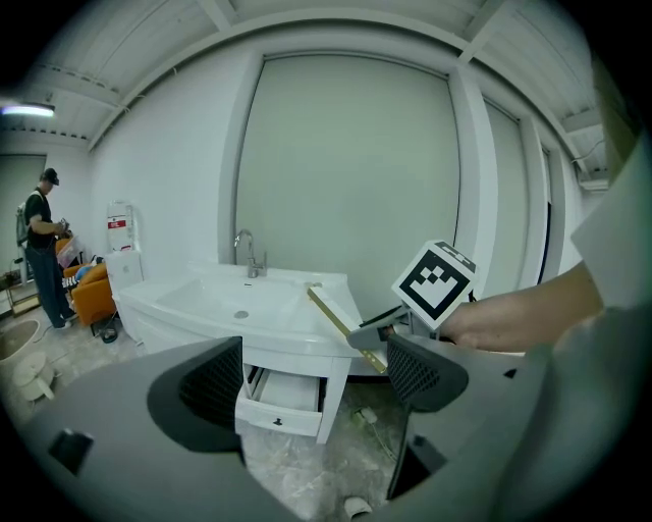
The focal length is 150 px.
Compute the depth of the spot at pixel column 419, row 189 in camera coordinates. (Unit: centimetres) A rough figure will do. The depth is 84 centimetres.
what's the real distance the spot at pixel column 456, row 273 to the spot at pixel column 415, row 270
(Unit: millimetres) Approximately 40 millimetres.
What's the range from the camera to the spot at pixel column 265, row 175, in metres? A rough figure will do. 0.87 metres, roughly.
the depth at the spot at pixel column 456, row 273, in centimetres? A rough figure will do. The camera is 11 centimetres from the spot at pixel column 456, row 273.
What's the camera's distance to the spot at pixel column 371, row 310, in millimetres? That's 1015 millimetres.
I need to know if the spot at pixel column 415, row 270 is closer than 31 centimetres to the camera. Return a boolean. True
